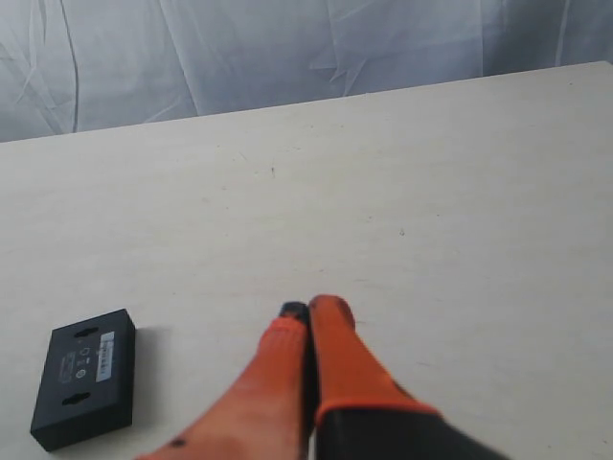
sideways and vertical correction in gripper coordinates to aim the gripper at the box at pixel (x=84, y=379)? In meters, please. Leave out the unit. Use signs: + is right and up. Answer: -0.140, -0.132
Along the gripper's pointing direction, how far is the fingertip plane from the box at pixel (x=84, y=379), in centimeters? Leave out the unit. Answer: 14.7
